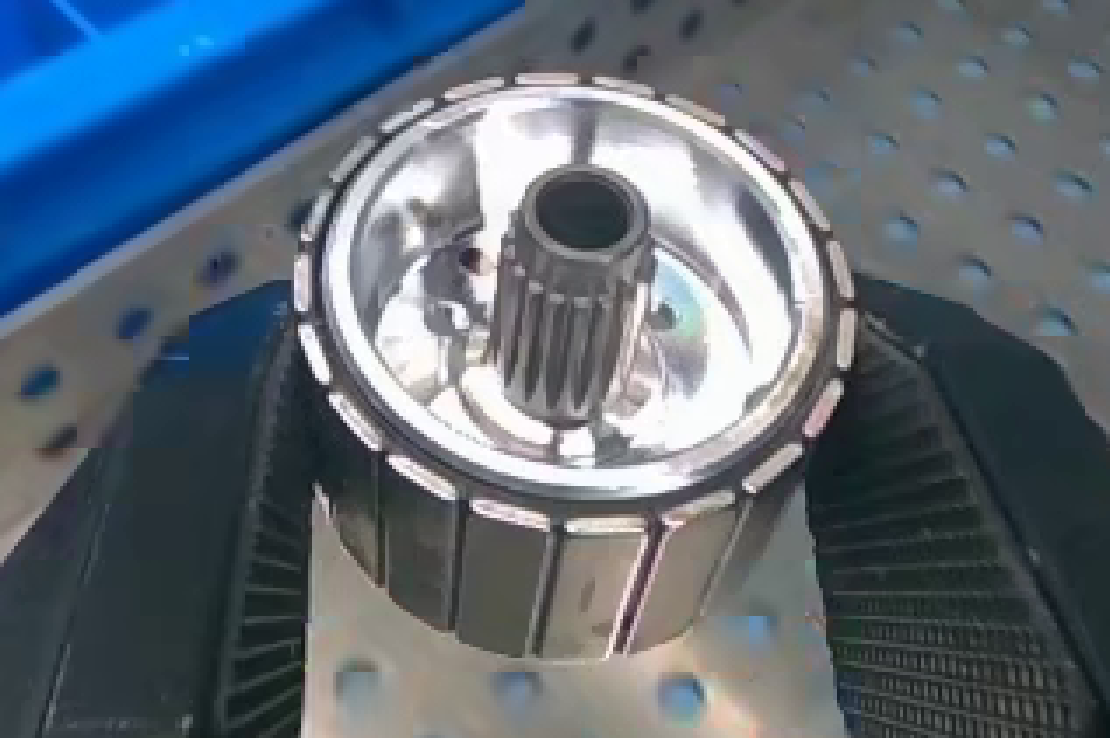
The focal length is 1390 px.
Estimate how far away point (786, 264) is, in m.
0.088
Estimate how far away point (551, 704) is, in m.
0.192
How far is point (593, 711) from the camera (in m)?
0.192
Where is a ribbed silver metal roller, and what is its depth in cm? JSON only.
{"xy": [579, 306], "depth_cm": 8.2}
